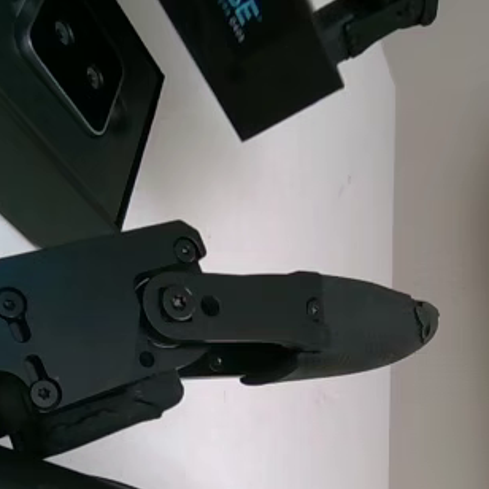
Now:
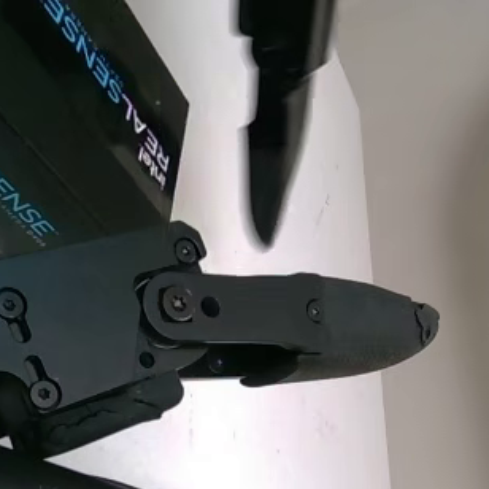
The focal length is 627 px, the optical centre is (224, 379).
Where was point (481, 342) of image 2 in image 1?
out of view
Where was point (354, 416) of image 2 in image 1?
[359, 396]
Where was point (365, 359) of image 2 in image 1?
on the gripper
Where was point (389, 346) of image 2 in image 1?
on the gripper
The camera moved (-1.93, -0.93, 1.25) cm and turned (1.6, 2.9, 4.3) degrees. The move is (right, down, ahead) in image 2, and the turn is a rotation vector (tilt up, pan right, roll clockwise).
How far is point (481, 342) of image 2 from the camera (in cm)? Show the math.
In image 1: out of view, so can't triangulate
Depth by eye ≈ 69.1 cm
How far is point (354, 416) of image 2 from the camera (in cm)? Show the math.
In image 1: (359, 396)
Lens distortion: small
With the camera's turn undone = (359, 396) rotated by (-1.6, -2.9, -4.3) degrees = (328, 404)
Shift in x = 328 - 354 = -26 px
Pixels from centre = 328 - 224 = 104 px
Depth = (focal length * move right - pixels from centre * move ahead) / shift = (627 * (-1.93) - 104 * 1.25) / (-26) = (-1210.11 - 130) / (-26) = -1340.11 / (-26) = 51.5 cm
